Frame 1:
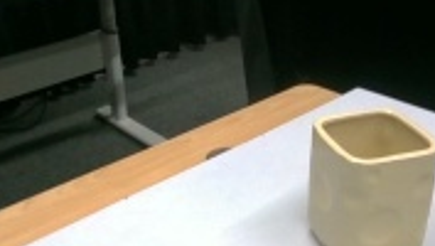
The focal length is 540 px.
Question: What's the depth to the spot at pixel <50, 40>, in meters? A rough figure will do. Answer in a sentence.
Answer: The distance between the lens and the spot at pixel <50, 40> is 2.3 m.

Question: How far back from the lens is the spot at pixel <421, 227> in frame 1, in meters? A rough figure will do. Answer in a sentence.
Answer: In camera coordinates, the spot at pixel <421, 227> in frame 1 has a depth of 0.4 m.

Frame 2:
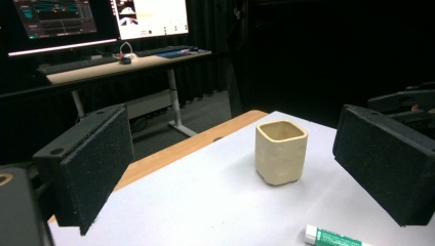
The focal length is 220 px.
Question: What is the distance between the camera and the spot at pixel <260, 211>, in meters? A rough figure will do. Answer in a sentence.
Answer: In this image, the depth of the spot at pixel <260, 211> is roughly 0.4 m.

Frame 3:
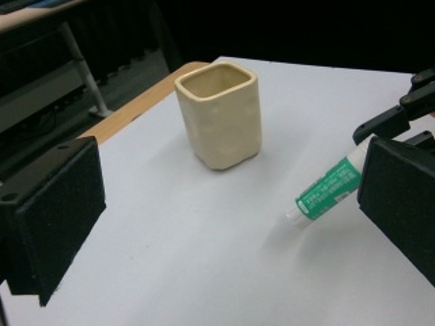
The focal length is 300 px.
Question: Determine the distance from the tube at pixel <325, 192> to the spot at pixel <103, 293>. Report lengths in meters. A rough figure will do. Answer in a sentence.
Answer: The estimated distance from the spot at pixel <103, 293> to the tube at pixel <325, 192> is 0.2 m.

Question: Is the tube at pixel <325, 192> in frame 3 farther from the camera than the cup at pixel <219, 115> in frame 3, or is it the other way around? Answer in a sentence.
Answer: Of the tube at pixel <325, 192> in frame 3 and the cup at pixel <219, 115> in frame 3, the one farther from the camera is the cup.

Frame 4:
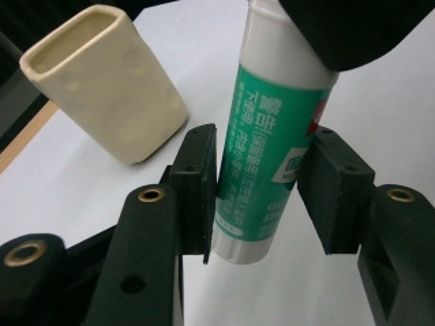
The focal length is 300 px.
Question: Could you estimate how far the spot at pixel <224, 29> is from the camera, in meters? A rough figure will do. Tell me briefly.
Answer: The spot at pixel <224, 29> sits 0.4 m from the camera.

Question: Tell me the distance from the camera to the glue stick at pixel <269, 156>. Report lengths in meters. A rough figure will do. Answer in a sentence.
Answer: In camera coordinates, the glue stick at pixel <269, 156> has a depth of 0.1 m.

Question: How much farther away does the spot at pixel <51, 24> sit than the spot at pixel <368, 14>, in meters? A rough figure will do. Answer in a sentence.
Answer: Taking the spot at pixel <368, 14> as the reference, the spot at pixel <51, 24> is farther away by 2.1 m.

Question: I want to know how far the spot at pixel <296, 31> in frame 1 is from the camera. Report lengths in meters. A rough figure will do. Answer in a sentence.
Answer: From the lens, the spot at pixel <296, 31> in frame 1 is about 1.6 m away.

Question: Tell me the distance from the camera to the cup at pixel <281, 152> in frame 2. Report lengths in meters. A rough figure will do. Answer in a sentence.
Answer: The depth of the cup at pixel <281, 152> in frame 2 is 0.4 m.

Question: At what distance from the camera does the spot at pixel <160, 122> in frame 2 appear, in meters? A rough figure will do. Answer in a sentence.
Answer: The estimated depth of the spot at pixel <160, 122> in frame 2 from the camera is 2.4 m.

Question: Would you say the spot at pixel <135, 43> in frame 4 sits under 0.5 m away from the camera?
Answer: yes

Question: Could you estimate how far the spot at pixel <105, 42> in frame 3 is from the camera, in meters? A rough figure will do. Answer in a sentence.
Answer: The depth of the spot at pixel <105, 42> in frame 3 is 2.3 m.

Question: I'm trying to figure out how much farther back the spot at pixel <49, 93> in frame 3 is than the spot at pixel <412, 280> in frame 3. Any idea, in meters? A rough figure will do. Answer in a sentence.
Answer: Seen from the camera, the spot at pixel <49, 93> in frame 3 lies further off than the spot at pixel <412, 280> in frame 3 by about 1.4 m.

